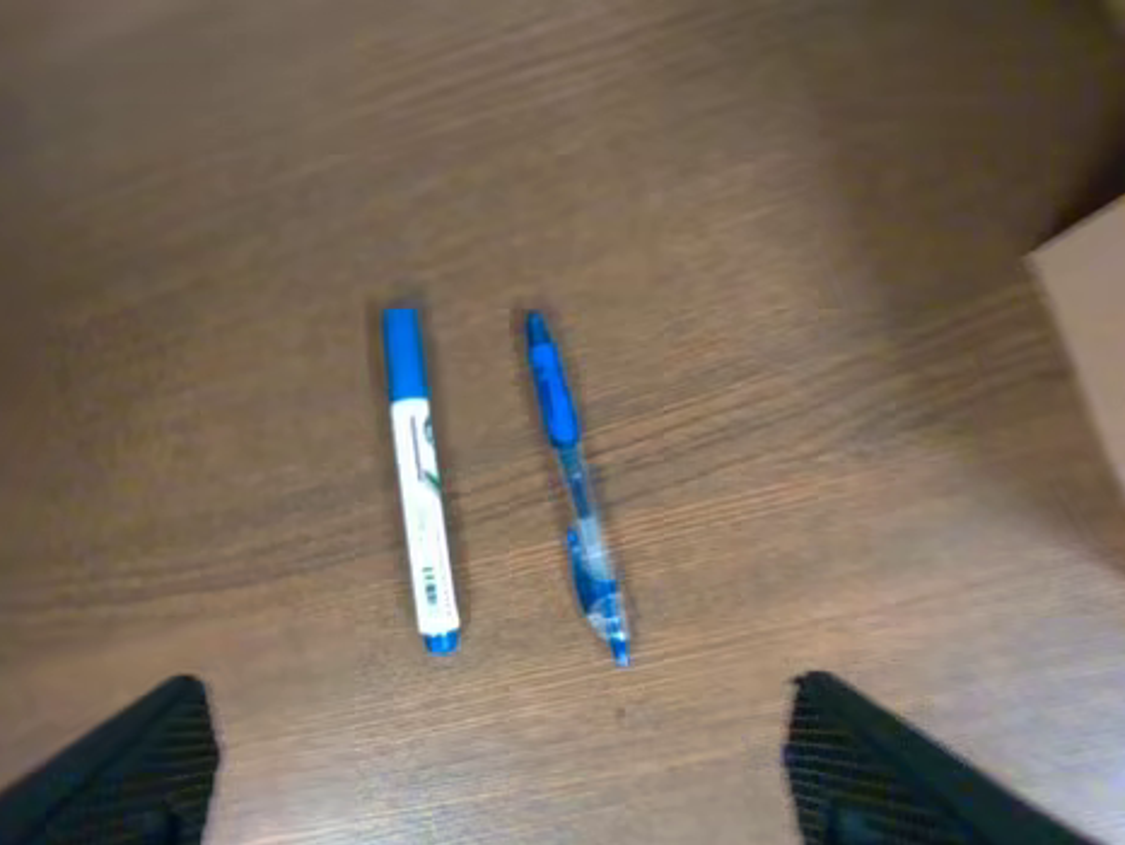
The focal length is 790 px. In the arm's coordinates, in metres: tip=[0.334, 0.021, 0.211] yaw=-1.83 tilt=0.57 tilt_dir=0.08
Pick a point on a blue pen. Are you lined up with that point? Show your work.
Blue pen: at (597, 590)
Going straight down, the gripper lands at: (623, 566)
Error right in the image ~ -0.010 m
Error up in the image ~ -0.009 m
Image right, in the arm's axes = (cos(yaw), sin(yaw)) = (cos(-1.83), sin(-1.83)) = (-0.256, -0.967)
Image up, in the arm's axes = (-sin(yaw), cos(yaw)) = (0.967, -0.256)
Move = error right * image right + error up * image up = -0.010 * (-0.256, -0.967) + (-0.009) * (0.967, -0.256) = (-0.006, 0.012) m
Goal = tip + move = (0.334, 0.021) + (-0.006, 0.012) = (0.328, 0.033) m
Length of the move = sqrt((-0.006)**2 + 0.012**2) = 0.013 m
Lined up (within 0.02 m)? 0.013 < 0.02, so yes
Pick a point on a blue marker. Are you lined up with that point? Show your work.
Blue marker: at (421, 486)
Going straight down, the gripper lands at: (623, 566)
Error right in the image ~ -0.079 m
Error up in the image ~ 0.031 m
Image right, in the arm's axes = (cos(yaw), sin(yaw)) = (cos(-1.83), sin(-1.83)) = (-0.256, -0.967)
Image up, in the arm's axes = (-sin(yaw), cos(yaw)) = (0.967, -0.256)
Move = error right * image right + error up * image up = -0.079 * (-0.256, -0.967) + 0.031 * (0.967, -0.256) = (0.050, 0.068) m
Goal = tip + move = (0.334, 0.021) + (0.050, 0.068) = (0.384, 0.089) m
Length of the move = sqrt(0.050**2 + 0.068**2) = 0.084 m
Lined up (within 0.02 m)? 0.084 >= 0.02, so no
